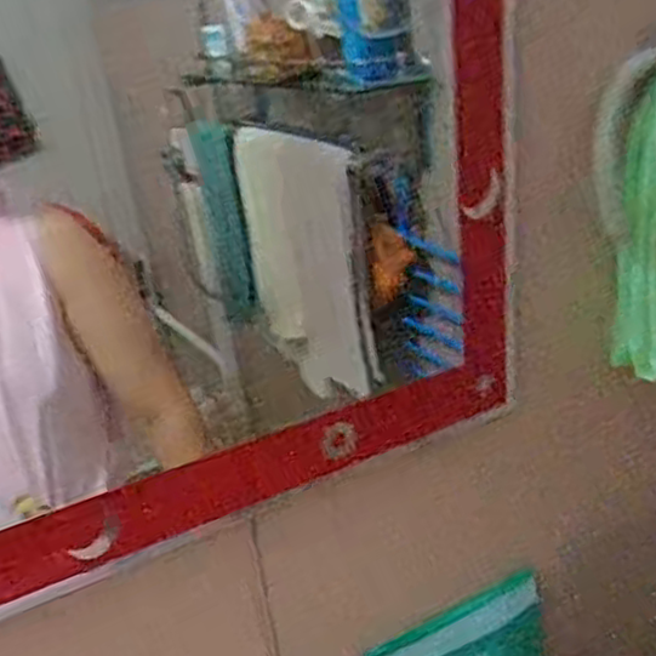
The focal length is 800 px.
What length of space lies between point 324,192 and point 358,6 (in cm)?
22.9

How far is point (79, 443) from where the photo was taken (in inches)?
37.63

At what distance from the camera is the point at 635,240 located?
61.8 cm

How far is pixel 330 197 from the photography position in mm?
1145

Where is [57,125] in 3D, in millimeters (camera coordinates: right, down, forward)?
(-676, -498, 2263)

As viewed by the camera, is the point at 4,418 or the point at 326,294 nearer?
the point at 4,418

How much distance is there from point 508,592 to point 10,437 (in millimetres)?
555

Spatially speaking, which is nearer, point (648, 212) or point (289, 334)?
point (648, 212)

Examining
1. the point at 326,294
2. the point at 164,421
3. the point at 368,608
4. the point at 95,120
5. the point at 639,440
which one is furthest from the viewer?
the point at 95,120

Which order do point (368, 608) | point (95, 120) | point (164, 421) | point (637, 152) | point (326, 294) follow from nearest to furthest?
point (637, 152) → point (368, 608) → point (164, 421) → point (326, 294) → point (95, 120)

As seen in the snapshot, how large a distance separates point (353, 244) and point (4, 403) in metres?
0.493

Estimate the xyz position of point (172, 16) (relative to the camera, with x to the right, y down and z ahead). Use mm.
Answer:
(-356, -727, 2125)

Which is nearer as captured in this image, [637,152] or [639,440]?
[637,152]

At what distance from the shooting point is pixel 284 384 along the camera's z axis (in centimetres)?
198.1

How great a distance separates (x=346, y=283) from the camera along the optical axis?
1167mm

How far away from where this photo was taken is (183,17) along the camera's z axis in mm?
2112

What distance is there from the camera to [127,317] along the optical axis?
1.050 metres

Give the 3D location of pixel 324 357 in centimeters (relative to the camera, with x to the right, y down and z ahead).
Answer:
(-0.3, 4.9, 127.6)

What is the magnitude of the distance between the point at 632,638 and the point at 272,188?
0.819 m

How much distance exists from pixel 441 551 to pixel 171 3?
177.7cm

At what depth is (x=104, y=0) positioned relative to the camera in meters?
2.144

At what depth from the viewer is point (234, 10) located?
1392 mm

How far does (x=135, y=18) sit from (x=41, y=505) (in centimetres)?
153.6
